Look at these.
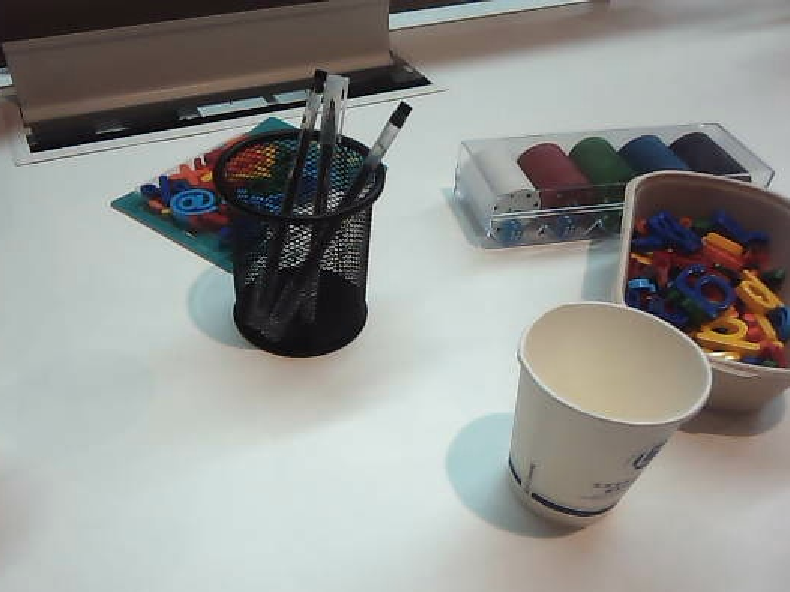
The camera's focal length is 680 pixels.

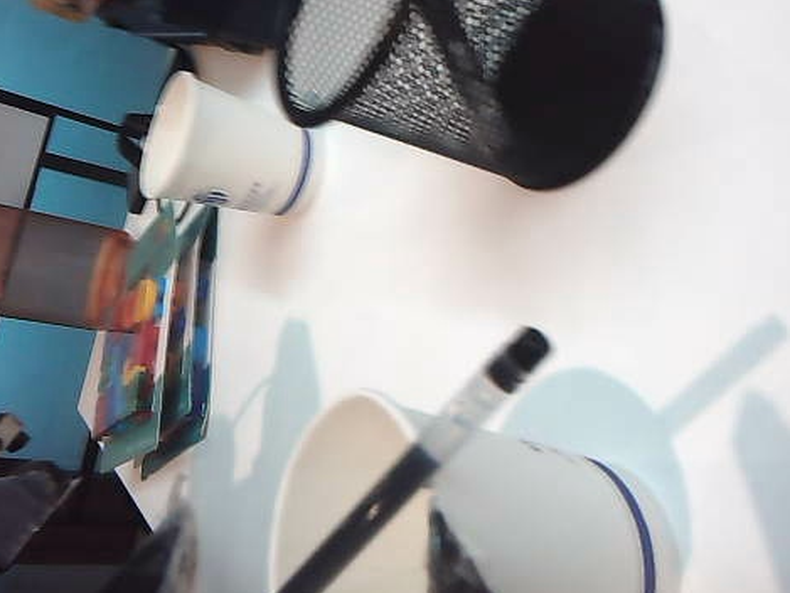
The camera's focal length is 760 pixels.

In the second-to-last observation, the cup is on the right.
